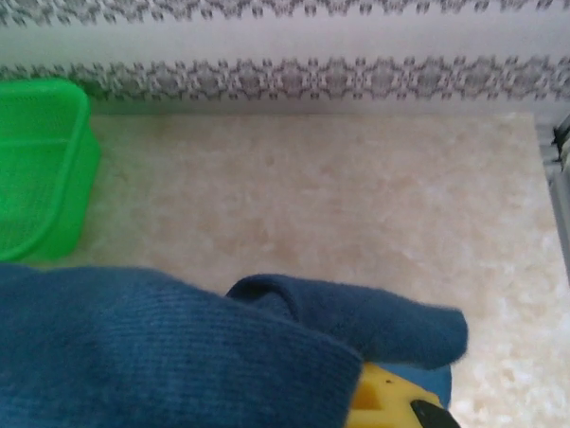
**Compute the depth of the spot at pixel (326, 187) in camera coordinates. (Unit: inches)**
That's 20.1 inches.

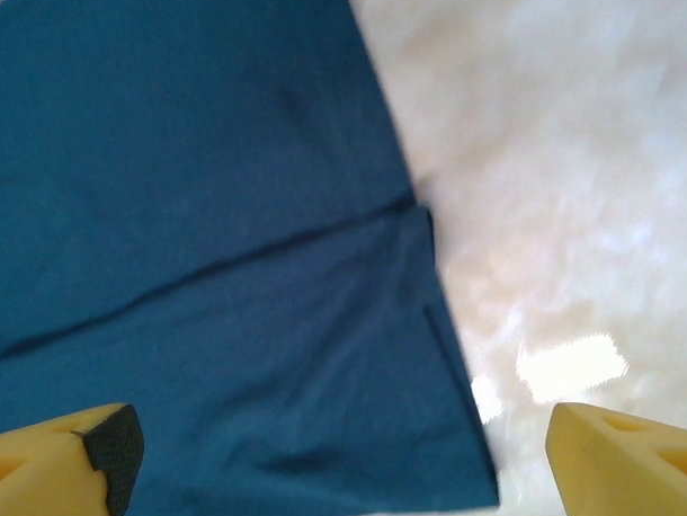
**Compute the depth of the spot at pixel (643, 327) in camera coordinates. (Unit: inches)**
That's 6.8 inches.

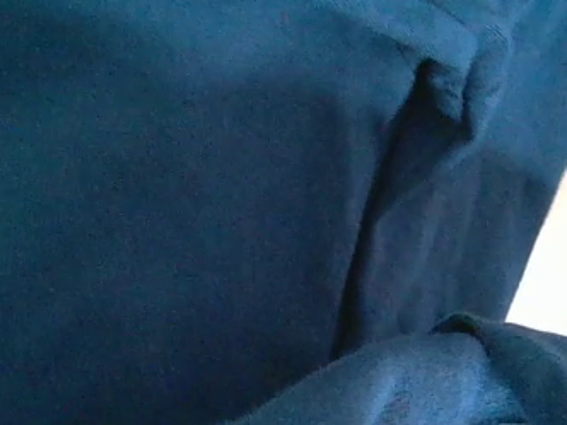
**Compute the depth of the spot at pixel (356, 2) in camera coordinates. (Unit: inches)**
That's 5.6 inches.

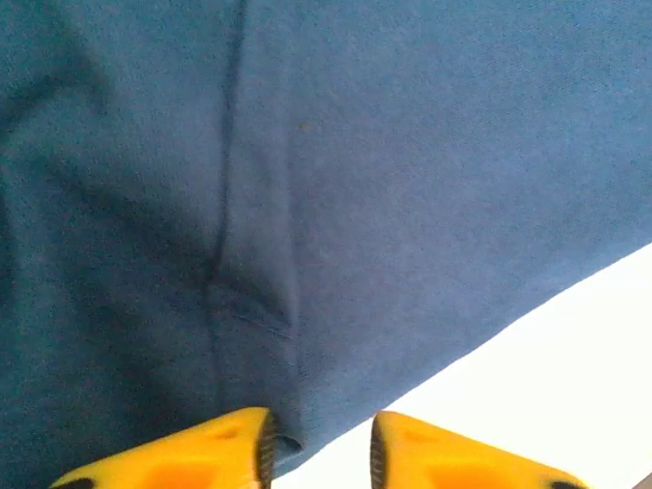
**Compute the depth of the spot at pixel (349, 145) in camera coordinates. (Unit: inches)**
That's 4.5 inches.

